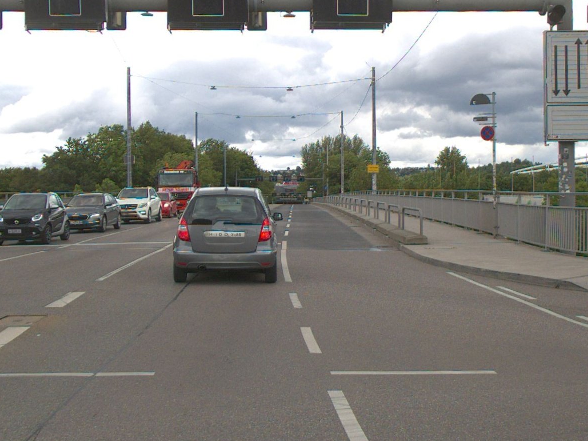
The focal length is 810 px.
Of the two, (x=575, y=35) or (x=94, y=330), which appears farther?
(x=575, y=35)

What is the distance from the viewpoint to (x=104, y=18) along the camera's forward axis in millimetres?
17927

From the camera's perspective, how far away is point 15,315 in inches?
411

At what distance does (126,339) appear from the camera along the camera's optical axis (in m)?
8.82

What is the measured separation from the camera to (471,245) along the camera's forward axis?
20810 mm

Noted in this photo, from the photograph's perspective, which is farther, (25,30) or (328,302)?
(25,30)

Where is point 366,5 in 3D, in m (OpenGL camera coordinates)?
(1.63, 4.60, -17.94)

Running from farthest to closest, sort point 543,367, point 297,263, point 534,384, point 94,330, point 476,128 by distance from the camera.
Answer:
point 476,128 > point 297,263 > point 94,330 > point 543,367 > point 534,384

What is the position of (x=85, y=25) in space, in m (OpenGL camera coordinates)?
(-4.88, 4.35, -18.78)

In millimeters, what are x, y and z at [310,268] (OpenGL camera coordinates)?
(344, -922, -16221)

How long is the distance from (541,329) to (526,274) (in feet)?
16.5

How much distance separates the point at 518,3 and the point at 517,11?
222 mm

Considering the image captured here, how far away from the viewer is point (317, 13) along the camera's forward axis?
17871 mm

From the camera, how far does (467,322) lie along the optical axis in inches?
390

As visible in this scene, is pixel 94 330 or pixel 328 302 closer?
pixel 94 330

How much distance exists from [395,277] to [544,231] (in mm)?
6024

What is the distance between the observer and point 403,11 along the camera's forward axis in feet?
60.2

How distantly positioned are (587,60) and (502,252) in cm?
461

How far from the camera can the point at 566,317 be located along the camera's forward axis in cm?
1059

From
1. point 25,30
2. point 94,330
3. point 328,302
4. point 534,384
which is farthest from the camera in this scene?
point 25,30

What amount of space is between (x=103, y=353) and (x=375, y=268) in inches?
355

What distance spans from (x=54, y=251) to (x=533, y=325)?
15086 millimetres

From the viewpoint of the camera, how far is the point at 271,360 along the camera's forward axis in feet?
25.5
